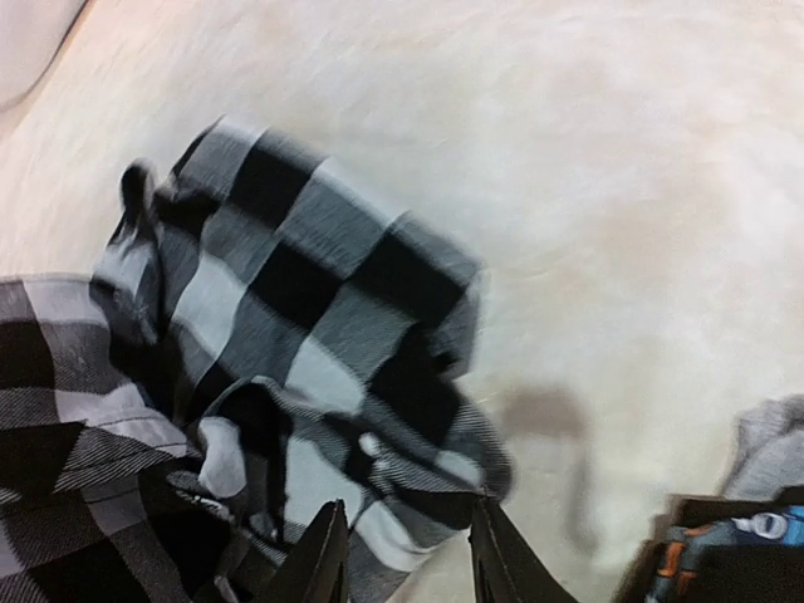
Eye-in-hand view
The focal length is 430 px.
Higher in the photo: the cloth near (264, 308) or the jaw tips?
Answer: the cloth near (264, 308)
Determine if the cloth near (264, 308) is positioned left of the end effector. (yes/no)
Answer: yes
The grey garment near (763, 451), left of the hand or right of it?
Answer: right
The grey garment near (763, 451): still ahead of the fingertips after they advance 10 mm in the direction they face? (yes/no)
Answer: yes
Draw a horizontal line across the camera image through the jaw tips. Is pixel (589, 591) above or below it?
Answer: below
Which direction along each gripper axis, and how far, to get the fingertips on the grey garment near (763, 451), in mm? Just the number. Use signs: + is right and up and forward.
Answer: [148, -23, 25]
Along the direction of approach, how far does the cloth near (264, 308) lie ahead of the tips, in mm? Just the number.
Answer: 105
